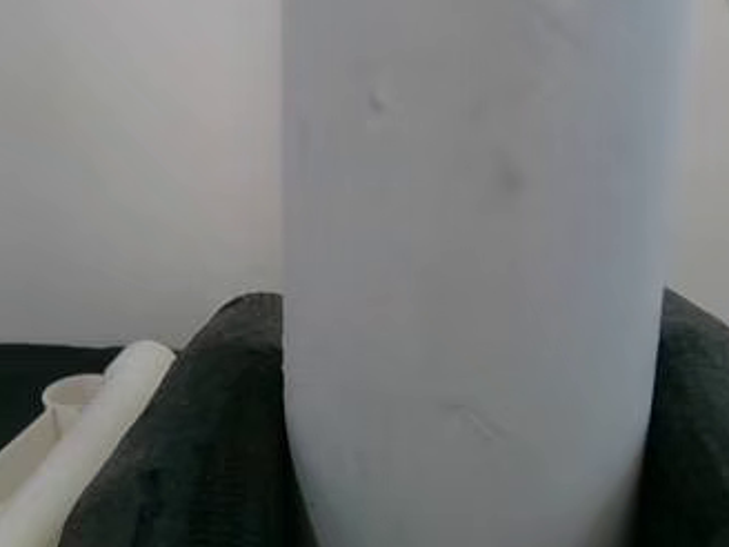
Prompt: Tell me the distance from the camera to pixel column 38, row 232.
Options: 132.9 cm | 83.4 cm
Response: 83.4 cm

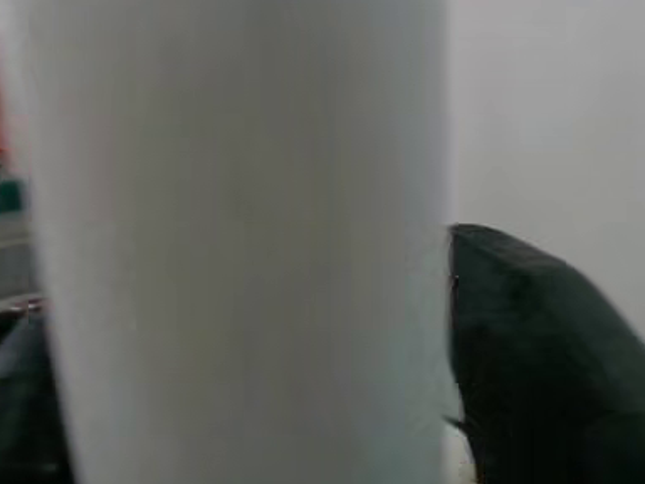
Prompt: Tell me the distance from the camera to pixel column 256, row 5.
Options: 6.8 cm | 3.5 cm
Response: 6.8 cm

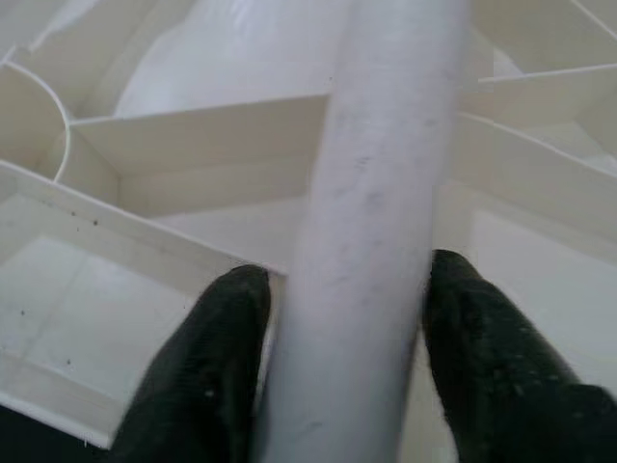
Prompt: Tell me the distance from the camera to pixel column 359, row 51.
Options: 44.7 cm | 4.3 cm | 9.4 cm | 20.5 cm
Response: 9.4 cm

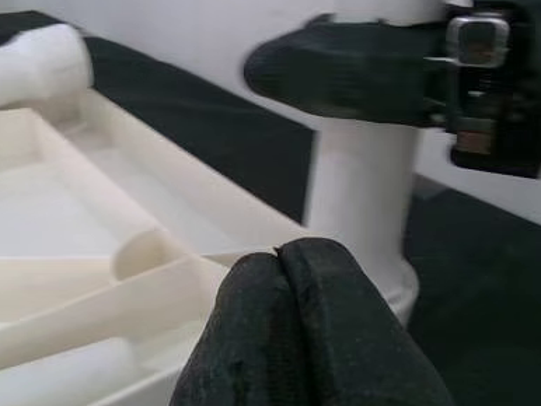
Prompt: Tell me the distance from the camera to pixel column 126, row 209.
Options: 17.7 cm | 34.5 cm
Response: 34.5 cm

